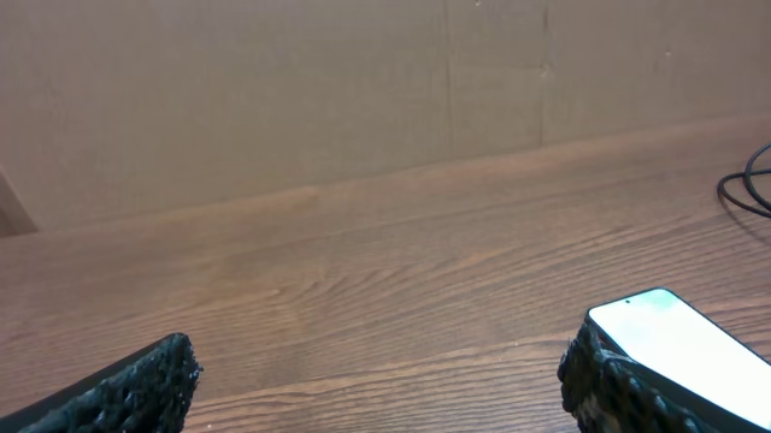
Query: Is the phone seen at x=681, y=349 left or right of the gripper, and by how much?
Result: 20.4 centimeters right
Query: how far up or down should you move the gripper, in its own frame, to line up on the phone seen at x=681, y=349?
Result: 12.7 centimeters down
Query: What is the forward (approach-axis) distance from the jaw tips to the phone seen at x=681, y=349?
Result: around 13.0 centimeters
